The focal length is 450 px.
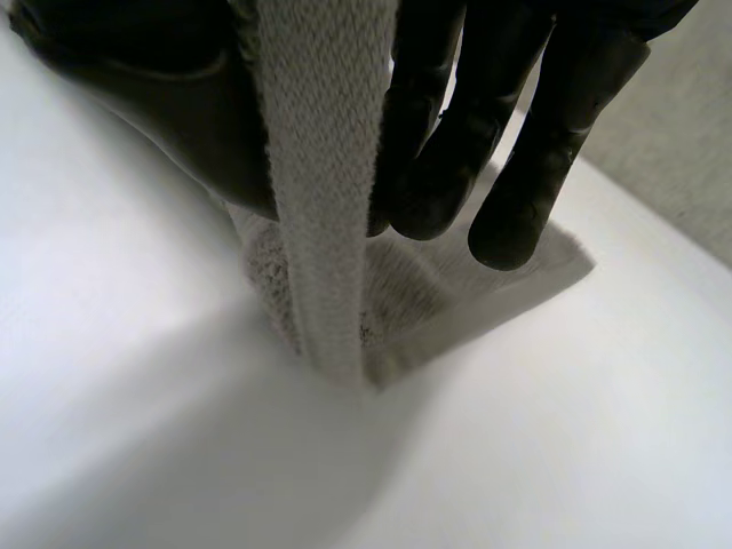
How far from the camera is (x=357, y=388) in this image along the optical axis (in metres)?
0.239

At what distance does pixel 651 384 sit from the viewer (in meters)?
0.319

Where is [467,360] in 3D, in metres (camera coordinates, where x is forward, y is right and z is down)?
(0.274, 0.064, 0.055)

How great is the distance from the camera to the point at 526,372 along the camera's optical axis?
0.285 metres

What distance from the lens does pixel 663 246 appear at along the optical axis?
492 mm

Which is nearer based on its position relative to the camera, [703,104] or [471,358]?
[471,358]

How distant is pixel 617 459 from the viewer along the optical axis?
26.8 centimetres

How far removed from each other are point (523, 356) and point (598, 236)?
0.704 ft

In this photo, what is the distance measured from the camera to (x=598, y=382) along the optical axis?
301 millimetres

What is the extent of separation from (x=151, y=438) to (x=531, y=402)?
0.687 feet

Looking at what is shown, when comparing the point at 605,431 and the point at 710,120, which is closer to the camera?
the point at 605,431

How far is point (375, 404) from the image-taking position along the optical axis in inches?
9.31

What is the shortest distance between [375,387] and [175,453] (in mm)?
102

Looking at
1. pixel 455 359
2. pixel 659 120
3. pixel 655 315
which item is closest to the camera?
pixel 455 359

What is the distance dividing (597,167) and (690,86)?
0.125m

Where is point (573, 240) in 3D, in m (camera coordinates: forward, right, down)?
(0.399, 0.188, -0.027)

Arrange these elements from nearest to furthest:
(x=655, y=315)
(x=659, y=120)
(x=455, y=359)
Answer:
(x=455, y=359), (x=655, y=315), (x=659, y=120)

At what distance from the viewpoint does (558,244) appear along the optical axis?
1.252ft

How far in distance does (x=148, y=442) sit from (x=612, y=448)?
10.21 inches

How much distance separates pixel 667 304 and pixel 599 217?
113 millimetres

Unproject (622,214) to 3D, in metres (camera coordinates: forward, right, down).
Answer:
(0.507, 0.295, -0.064)

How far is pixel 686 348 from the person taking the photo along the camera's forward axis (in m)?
0.366

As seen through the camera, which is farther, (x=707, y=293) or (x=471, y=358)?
(x=707, y=293)
